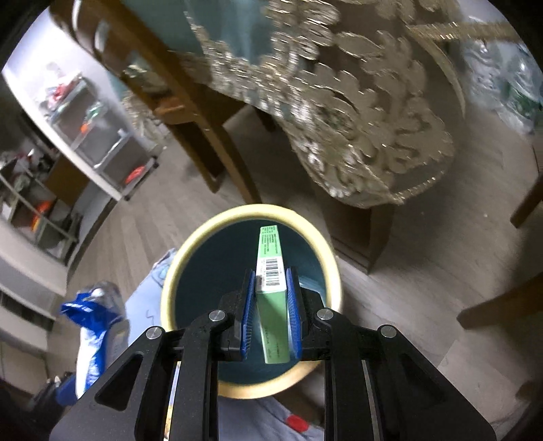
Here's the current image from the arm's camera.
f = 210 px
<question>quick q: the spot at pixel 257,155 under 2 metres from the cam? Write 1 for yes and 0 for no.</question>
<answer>1</answer>
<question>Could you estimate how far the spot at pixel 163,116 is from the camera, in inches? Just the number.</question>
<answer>16.9</answer>
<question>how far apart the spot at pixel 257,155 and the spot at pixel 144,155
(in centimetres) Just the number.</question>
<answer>94.9</answer>
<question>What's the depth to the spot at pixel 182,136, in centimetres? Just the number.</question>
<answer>60.4</answer>
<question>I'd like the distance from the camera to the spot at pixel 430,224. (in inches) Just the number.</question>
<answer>16.5</answer>
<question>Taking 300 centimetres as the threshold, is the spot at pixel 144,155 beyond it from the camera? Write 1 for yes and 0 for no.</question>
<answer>0</answer>
